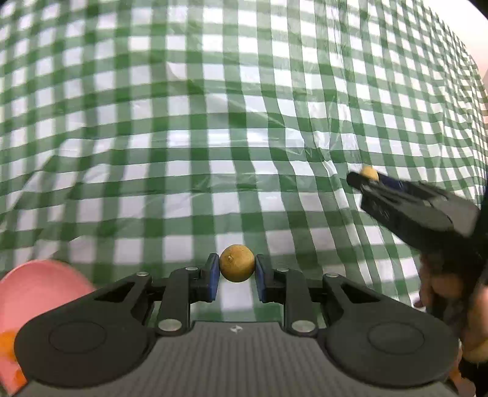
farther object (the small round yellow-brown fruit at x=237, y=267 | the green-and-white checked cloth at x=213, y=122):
The green-and-white checked cloth.
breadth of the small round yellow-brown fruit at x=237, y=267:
2 cm.
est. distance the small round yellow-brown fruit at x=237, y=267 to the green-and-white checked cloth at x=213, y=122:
27 cm.
